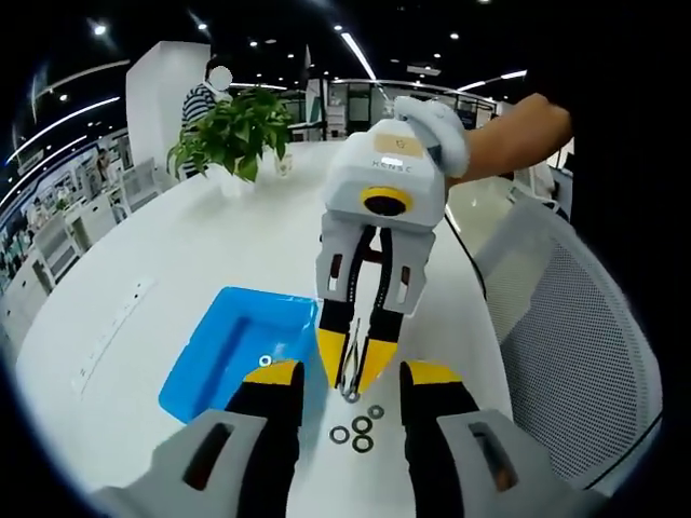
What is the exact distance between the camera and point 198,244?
0.42 m

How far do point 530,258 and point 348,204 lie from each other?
31.5 cm

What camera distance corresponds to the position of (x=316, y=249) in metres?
0.40

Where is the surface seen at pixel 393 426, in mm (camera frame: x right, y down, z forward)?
(41, 157, 171)

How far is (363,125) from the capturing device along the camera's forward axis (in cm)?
565.2

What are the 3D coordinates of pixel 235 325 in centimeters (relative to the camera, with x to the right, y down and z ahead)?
(-14.5, 8.2, 25.5)

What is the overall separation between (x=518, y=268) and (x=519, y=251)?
0.089 feet

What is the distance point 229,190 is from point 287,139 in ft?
0.79

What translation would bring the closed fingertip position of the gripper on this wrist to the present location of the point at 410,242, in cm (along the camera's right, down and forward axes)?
(4.0, -7.2, 4.5)

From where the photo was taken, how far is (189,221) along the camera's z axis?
510mm

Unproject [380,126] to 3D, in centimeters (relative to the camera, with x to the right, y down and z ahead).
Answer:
(1.7, -7.4, 11.1)

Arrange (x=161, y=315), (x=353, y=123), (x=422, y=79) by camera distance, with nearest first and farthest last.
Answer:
(x=161, y=315) → (x=422, y=79) → (x=353, y=123)

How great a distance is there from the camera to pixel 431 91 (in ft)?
15.28

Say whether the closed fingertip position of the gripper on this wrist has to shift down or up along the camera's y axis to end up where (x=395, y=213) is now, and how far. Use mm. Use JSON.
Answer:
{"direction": "up", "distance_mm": 85}

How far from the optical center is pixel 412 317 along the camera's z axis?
0.28 m

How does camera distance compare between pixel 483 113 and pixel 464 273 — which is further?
pixel 483 113

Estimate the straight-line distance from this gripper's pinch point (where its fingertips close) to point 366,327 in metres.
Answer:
0.16

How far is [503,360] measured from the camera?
0.25 metres

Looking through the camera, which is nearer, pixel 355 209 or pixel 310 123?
pixel 355 209

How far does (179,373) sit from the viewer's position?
15.5 centimetres

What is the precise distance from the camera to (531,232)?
0.28 metres

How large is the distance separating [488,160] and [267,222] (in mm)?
446

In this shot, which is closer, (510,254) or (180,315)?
(180,315)

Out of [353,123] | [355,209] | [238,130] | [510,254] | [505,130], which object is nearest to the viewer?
[355,209]

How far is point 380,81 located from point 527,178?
5283 millimetres

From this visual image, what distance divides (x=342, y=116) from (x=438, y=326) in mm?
6725

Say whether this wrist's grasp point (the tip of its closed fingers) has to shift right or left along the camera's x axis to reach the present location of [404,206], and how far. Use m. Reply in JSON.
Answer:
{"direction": "right", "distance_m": 0.025}
